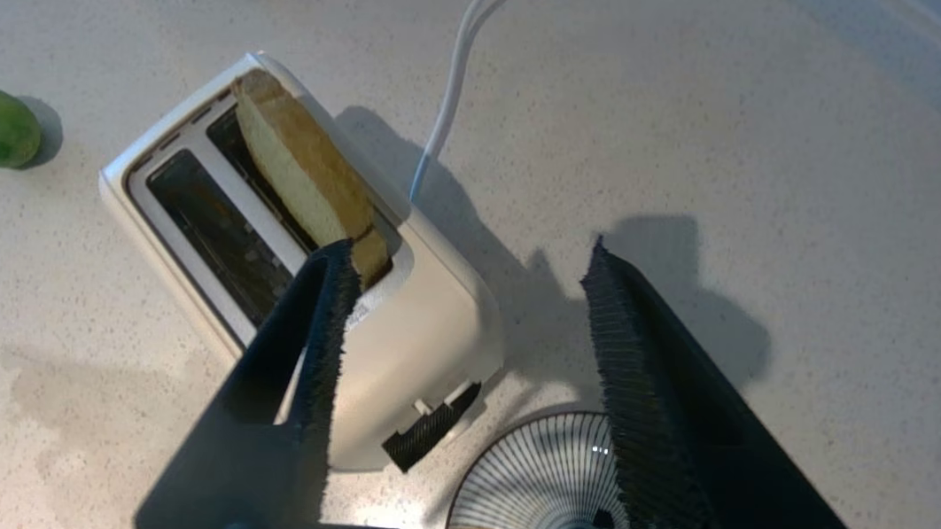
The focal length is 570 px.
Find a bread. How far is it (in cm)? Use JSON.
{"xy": [317, 183], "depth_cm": 22.3}
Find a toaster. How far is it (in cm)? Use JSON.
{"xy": [222, 241], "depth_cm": 29.7}
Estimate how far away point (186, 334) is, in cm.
45.4
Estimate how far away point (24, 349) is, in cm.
46.5
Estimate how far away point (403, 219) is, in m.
0.280
